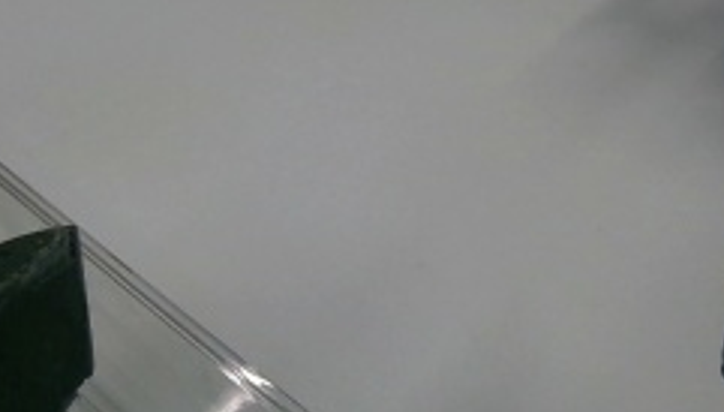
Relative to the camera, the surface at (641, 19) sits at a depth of 36.1 cm.
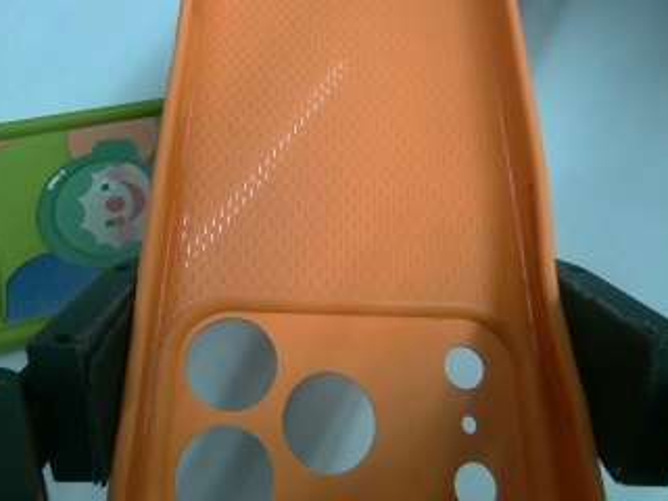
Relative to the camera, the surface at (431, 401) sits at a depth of 7.6 cm.
